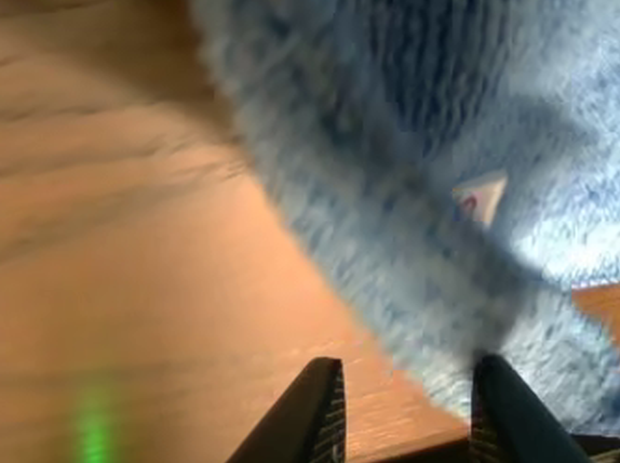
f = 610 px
The z-distance from the camera to the cloth located at 542,79 is 9 cm.
The left-right offset of the cloth located at 542,79 with respect to the end effector is 2 cm right.
